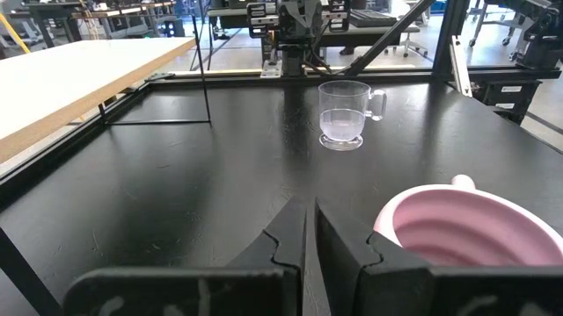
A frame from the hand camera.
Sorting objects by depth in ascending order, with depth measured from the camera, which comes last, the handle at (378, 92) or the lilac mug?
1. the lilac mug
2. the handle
2. the handle
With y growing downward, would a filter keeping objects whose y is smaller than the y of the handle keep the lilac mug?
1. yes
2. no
2. no
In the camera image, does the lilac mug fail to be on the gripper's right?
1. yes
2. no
2. no
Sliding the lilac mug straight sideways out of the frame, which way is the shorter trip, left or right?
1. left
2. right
2. right
